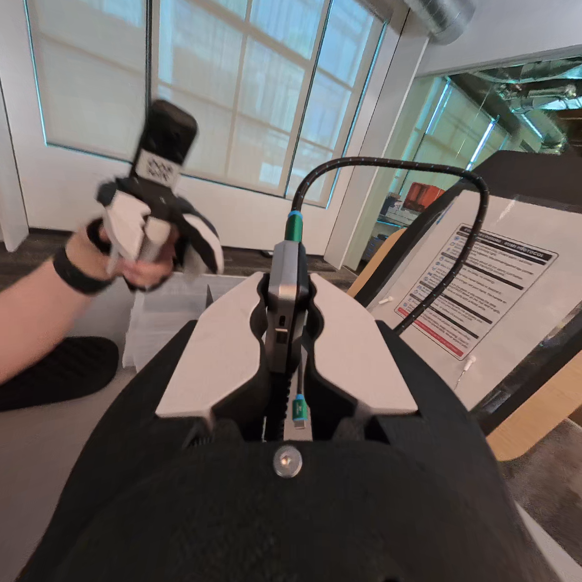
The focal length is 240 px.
Q1. What is the distance between the spot at (x=270, y=181) and the spot at (x=452, y=164), measured point to point?
(a) 1636 centimeters
(b) 760 centimeters
(c) 353 centimeters
A1. c

Q2. What distance is there between the spot at (x=115, y=293) and the spot at (x=550, y=98)?
(a) 243 centimeters
(b) 491 centimeters
A2. b

Q3. What's the z-distance of the spot at (x=270, y=181) from the camera?
(a) 85 centimeters
(b) 302 centimeters
(c) 571 centimeters
(d) 160 centimeters
A3. b

Q4. depth from camera for the spot at (x=550, y=98)
(a) 196 centimeters
(b) 298 centimeters
(c) 452 centimeters
A4. b

